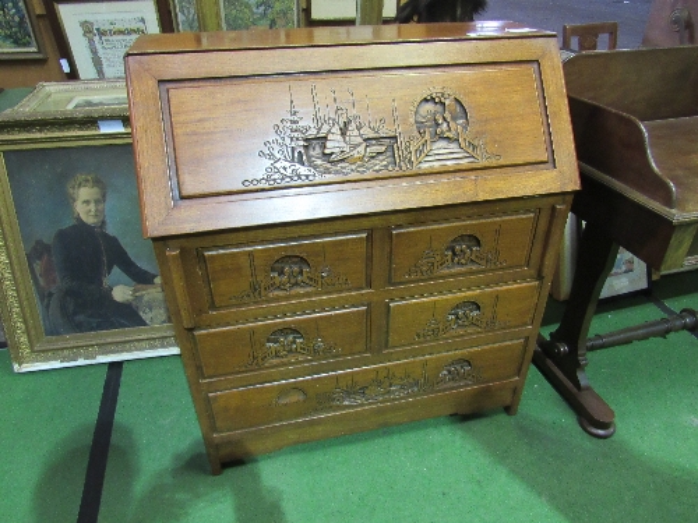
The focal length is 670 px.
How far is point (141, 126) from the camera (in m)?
1.177
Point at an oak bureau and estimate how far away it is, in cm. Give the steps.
Pixel: (352, 219)
Edges: (180, 336), (561, 77)
Span in the image = √((561 - 180)² + (336 - 77)²) = 461 px
Real span ≈ 89.4 cm
Distance from the camera = focal length · real span / span in the image = 670 · 89.4 / 461 = 129.9 cm
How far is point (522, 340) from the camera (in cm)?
155.3
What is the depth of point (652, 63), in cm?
166.8
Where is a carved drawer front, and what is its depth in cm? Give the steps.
Pixel: (363, 385)
Edges: (215, 413), (522, 354)
Span in the image = √((522 - 215)² + (413 - 354)²) = 313 px
Real span ≈ 71.0 cm
Distance from the camera = focal length · real span / span in the image = 670 · 71.0 / 313 = 152.0 cm
